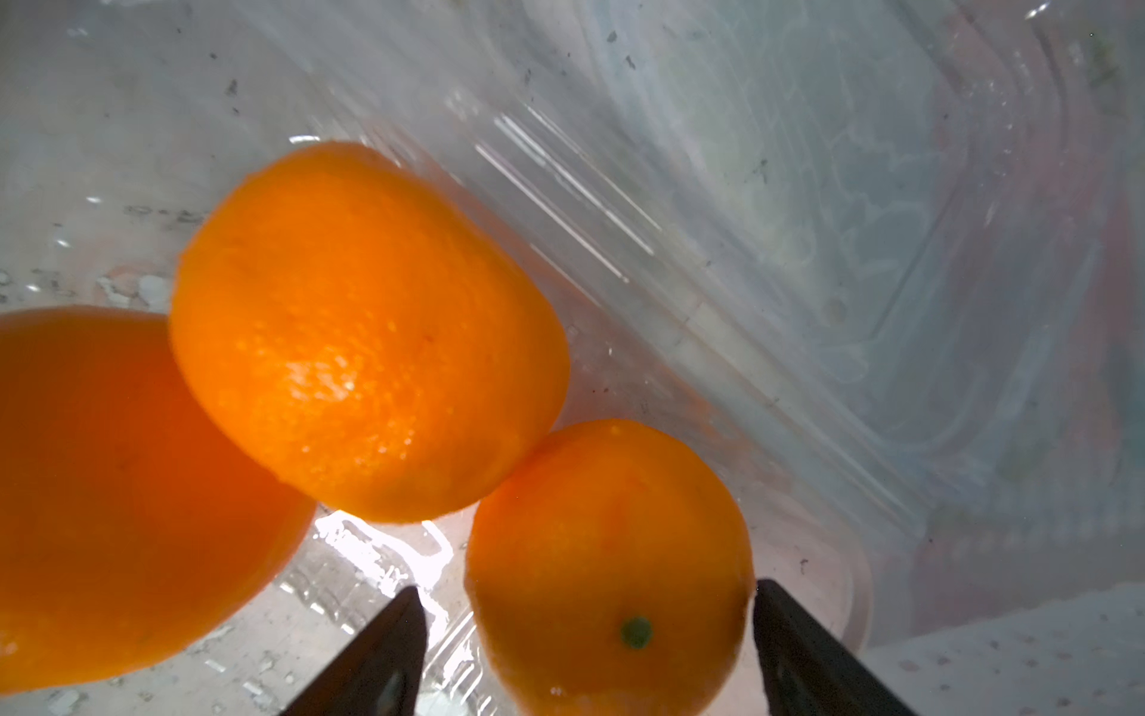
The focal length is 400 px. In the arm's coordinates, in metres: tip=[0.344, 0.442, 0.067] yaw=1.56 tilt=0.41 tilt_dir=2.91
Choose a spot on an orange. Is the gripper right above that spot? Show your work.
Orange: at (610, 583)
Spot straight below the gripper: (579, 597)
Offset right in the image ~ 0.005 m
Offset up in the image ~ 0.010 m
Image right, in the arm's axes = (cos(yaw), sin(yaw)) = (cos(1.56), sin(1.56)) = (0.011, 1.000)
Image up, in the arm's axes = (-sin(yaw), cos(yaw)) = (-1.000, 0.011)
Move = offset right * image right + offset up * image up = 0.005 * (0.011, 1.000) + 0.010 * (-1.000, 0.011) = (-0.010, 0.005) m
Target = tip + move = (0.344, 0.442) + (-0.010, 0.005) = (0.334, 0.447) m
Distance to move = sqrt((-0.010)**2 + 0.005**2) = 0.011 m
Lined up (within 0.02 m)? 0.011 < 0.02, so yes
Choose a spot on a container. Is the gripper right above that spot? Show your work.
Container: at (808, 202)
Spot straight below the gripper: (579, 597)
Offset right in the image ~ 0.086 m
Offset up in the image ~ 0.103 m
Image right, in the arm's axes = (cos(yaw), sin(yaw)) = (cos(1.56), sin(1.56)) = (0.011, 1.000)
Image up, in the arm's axes = (-sin(yaw), cos(yaw)) = (-1.000, 0.011)
Move = offset right * image right + offset up * image up = 0.086 * (0.011, 1.000) + 0.103 * (-1.000, 0.011) = (-0.102, 0.087) m
Target = tip + move = (0.344, 0.442) + (-0.102, 0.087) = (0.242, 0.529) m
Distance to move = sqrt((-0.102)**2 + 0.087**2) = 0.134 m
Lined up (within 0.02 m)? 0.134 >= 0.02, so no
